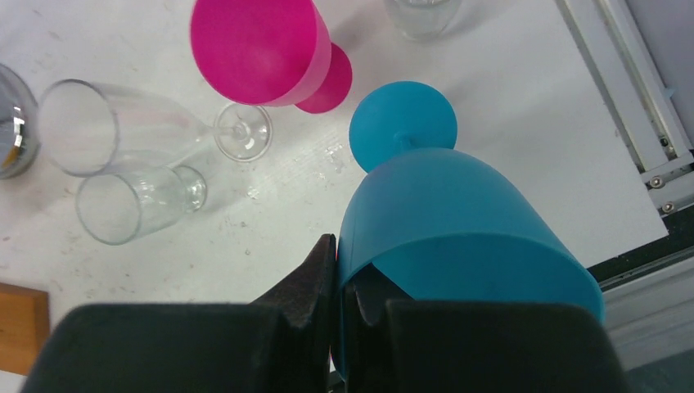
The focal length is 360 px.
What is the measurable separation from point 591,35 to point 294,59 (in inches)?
10.98

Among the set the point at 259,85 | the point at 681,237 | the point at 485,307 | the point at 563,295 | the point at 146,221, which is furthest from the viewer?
the point at 681,237

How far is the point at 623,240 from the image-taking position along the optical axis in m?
0.349

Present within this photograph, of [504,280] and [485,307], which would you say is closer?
[485,307]

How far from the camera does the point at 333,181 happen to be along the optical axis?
390mm

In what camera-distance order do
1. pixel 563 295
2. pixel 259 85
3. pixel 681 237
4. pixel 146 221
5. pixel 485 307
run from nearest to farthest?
pixel 485 307
pixel 563 295
pixel 259 85
pixel 146 221
pixel 681 237

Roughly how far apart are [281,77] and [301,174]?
119 millimetres

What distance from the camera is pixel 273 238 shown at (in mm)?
413

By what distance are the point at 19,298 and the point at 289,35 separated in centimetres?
50.6

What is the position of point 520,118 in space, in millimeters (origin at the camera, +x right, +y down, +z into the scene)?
(173, -77, 348)

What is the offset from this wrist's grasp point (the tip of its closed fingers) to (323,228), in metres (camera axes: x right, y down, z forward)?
(-0.020, 0.019, 0.252)

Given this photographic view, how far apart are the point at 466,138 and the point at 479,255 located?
24.8 centimetres

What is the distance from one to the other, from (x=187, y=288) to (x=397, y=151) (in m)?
0.341

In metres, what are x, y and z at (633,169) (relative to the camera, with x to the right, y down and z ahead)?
(0.277, -0.026, 0.336)

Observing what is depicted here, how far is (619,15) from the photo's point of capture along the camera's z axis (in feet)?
1.088

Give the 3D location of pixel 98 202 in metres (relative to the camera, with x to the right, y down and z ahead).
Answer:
(-0.221, 0.006, 0.316)

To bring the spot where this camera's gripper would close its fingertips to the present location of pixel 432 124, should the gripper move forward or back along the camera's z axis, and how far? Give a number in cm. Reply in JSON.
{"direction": "forward", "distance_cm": 8.9}

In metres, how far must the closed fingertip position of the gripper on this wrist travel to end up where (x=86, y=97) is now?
0.158

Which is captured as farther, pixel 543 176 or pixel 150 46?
pixel 150 46

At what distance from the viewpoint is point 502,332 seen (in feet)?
0.105

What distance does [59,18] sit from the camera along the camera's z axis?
1.350 ft

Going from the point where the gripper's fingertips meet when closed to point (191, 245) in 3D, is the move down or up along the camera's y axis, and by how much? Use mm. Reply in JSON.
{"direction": "down", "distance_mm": 42}

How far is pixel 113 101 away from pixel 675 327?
0.523 metres

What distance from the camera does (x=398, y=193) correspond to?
11.2 cm

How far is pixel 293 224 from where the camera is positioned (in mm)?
406

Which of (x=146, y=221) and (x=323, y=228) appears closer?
(x=146, y=221)

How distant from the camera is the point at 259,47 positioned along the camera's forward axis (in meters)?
0.280
